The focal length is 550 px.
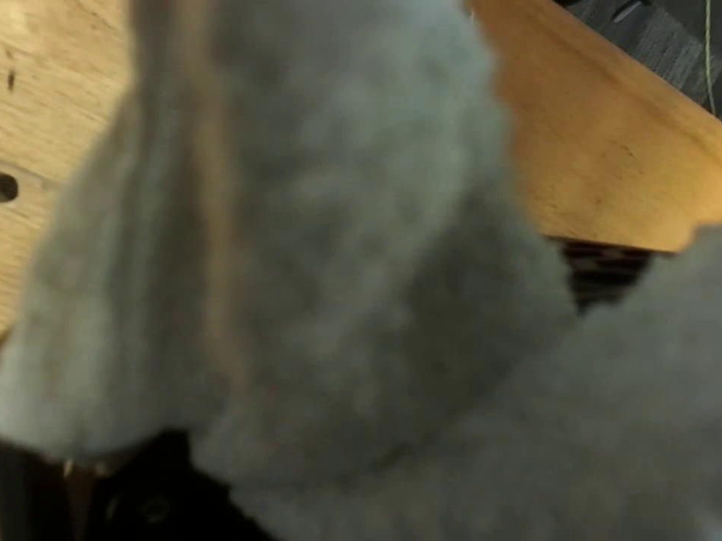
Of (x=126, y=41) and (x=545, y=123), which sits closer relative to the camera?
(x=126, y=41)

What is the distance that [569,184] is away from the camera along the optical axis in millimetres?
243

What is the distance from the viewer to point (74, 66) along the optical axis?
0.558 ft

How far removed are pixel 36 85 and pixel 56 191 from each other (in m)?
0.033

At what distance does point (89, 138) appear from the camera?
175mm

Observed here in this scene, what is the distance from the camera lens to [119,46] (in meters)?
0.174

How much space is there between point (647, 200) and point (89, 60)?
23.5 cm

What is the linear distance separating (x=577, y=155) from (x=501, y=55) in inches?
2.17

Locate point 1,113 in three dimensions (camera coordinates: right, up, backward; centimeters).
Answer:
(-11.2, 4.9, -16.5)

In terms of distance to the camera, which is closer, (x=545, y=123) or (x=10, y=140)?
(x=10, y=140)

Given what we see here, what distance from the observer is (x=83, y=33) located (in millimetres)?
169

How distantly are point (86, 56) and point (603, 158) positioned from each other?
207 mm

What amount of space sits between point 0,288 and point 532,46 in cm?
21.5

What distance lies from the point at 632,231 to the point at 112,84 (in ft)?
0.730

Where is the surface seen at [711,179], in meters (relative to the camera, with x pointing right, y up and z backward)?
(0.161, 0.042, -0.269)

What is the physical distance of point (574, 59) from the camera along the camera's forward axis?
233 mm

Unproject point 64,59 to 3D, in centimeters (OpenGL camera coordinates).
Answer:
(-9.4, 6.7, -16.9)

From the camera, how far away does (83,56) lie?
17.1 cm

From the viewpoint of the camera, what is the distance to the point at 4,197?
0.169 m

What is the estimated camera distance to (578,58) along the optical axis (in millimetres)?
234
